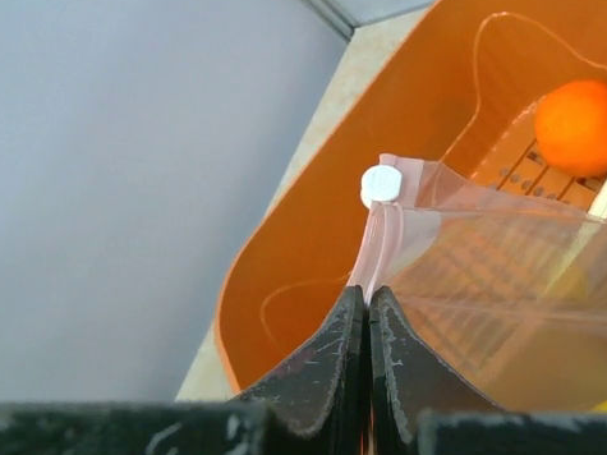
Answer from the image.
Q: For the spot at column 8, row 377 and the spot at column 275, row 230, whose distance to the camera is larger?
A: The more distant is the spot at column 8, row 377.
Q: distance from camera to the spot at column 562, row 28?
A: Approximately 417 millimeters.
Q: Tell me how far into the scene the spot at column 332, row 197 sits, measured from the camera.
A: About 500 millimeters from the camera.
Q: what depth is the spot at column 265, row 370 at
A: The camera is 442 millimeters from the spot at column 265, row 370.
